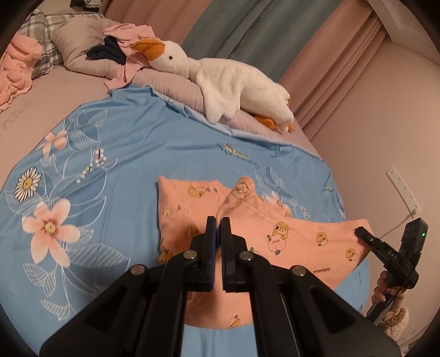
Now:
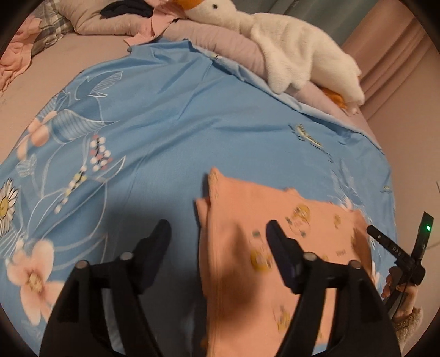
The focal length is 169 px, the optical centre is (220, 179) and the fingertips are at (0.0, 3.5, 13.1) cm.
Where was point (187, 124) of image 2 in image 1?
[149, 144]
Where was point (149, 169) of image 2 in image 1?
[128, 167]
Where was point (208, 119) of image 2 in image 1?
[161, 141]
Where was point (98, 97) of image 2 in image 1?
[97, 126]
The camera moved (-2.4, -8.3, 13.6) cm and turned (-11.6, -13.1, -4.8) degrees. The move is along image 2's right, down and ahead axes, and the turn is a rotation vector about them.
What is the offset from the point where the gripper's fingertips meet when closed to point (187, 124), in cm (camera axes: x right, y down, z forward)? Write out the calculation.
Same point in image 1: (149, 144)
Lens distortion: too large to triangulate
Depth: about 19.8 cm
Right of the camera: about -4.1 cm
Down from the camera: about -6.8 cm
Offset = (right, down, depth) - fingertips = (-4.1, -6.8, 19.8) - (0.0, 3.5, 13.1) = (-4.1, -10.3, 6.7) cm
Between the fingers? no
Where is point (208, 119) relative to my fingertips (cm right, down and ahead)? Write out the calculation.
Same point in image 1: (161, 141)
Lens distortion: too large to triangulate
Depth: about 21.3 cm
Right of the camera: about -1.6 cm
Down from the camera: about -8.1 cm
Offset = (right, down, depth) - fingertips = (-1.6, -8.1, 21.3) - (0.0, 3.5, 13.1) = (-1.6, -11.6, 8.2) cm
Between the fingers? no
